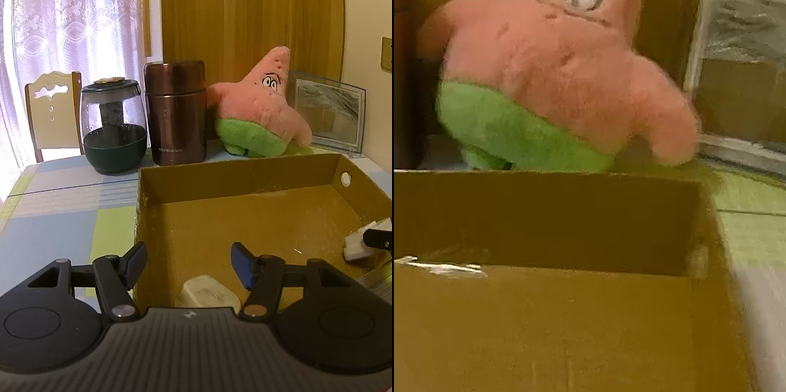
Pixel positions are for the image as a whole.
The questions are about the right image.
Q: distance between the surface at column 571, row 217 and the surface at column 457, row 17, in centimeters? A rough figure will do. roughly 22 centimeters
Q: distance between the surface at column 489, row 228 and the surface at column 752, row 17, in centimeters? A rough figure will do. roughly 29 centimeters
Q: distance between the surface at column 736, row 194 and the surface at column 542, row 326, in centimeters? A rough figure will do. roughly 22 centimeters
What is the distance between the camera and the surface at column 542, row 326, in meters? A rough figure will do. roughly 0.28 meters
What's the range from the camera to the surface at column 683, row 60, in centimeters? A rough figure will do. roughly 47 centimeters
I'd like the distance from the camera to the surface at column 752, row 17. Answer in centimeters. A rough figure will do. roughly 44 centimeters
